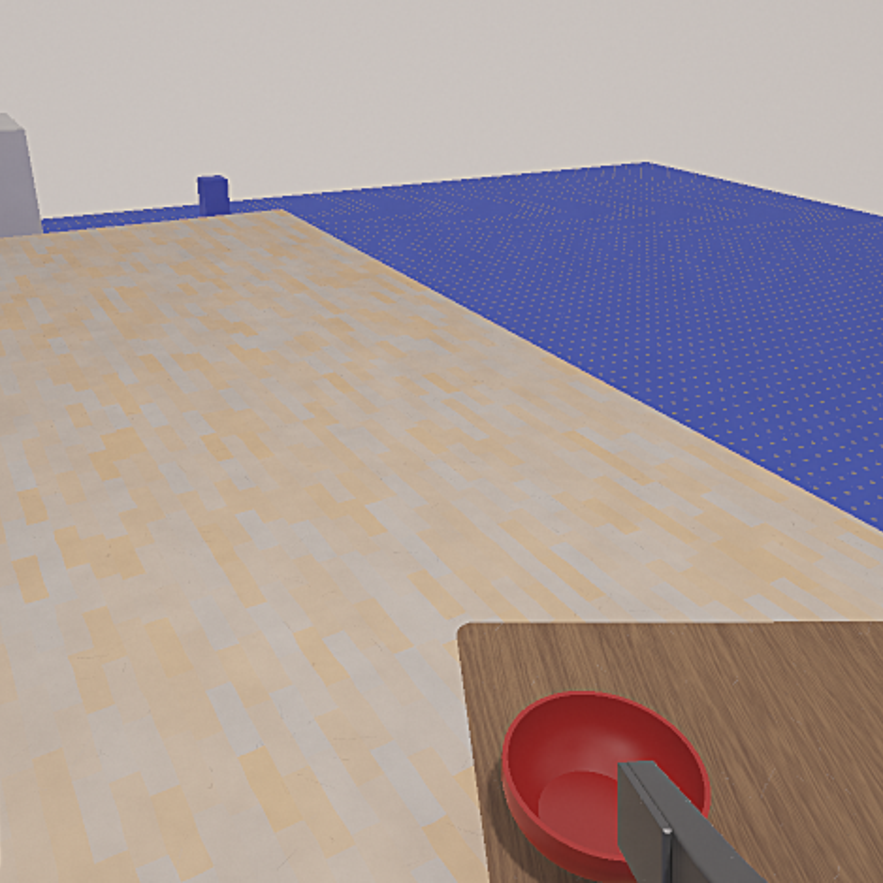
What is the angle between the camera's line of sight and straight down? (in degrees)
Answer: 61
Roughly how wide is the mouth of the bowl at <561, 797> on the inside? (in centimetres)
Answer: 11.4
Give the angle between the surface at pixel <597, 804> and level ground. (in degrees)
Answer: 0
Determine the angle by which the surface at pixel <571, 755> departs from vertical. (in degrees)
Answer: 48
